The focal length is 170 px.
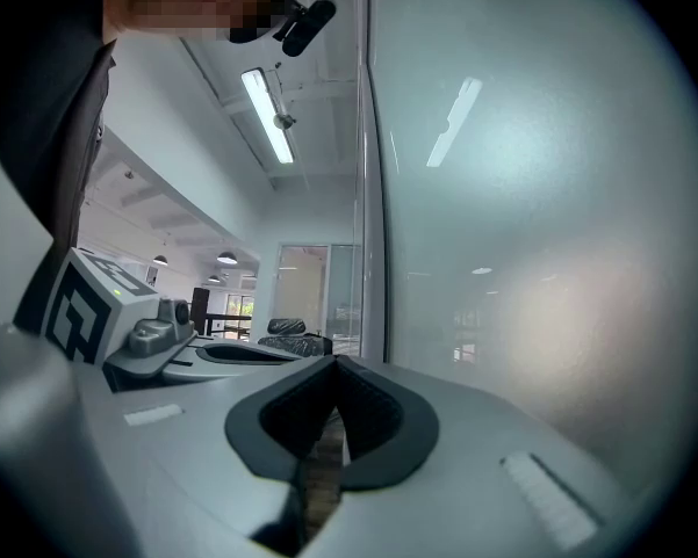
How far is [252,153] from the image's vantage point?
90.34 inches

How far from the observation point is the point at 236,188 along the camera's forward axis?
225.2cm

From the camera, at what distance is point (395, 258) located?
31.9 centimetres

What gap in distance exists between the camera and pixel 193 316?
1.74 meters

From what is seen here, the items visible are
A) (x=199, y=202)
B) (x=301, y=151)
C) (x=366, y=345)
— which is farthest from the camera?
(x=301, y=151)

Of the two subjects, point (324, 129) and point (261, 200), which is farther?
point (261, 200)

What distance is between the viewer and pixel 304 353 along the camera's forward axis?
1.44 meters

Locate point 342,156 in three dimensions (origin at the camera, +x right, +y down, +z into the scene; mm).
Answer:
(-99, -1986, 2467)

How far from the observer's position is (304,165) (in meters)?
2.64

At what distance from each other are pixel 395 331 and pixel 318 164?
316.3 centimetres

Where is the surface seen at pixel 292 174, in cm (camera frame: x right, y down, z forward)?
(-105.3, -194.9, 286.8)

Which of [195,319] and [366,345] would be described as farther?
[195,319]

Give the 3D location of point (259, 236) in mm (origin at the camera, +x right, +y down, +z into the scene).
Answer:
(-1699, -811, 3048)

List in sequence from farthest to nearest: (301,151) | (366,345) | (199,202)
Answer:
(301,151)
(199,202)
(366,345)

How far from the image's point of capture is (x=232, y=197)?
2.23 meters

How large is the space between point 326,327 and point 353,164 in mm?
2781

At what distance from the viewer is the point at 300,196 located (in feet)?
10.16

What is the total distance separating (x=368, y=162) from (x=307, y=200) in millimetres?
3092

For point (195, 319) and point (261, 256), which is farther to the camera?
point (261, 256)

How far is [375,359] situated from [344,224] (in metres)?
2.91

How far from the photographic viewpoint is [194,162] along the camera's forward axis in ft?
4.67

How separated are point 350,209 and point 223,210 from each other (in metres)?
2.06

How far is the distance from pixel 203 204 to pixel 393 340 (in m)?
2.62
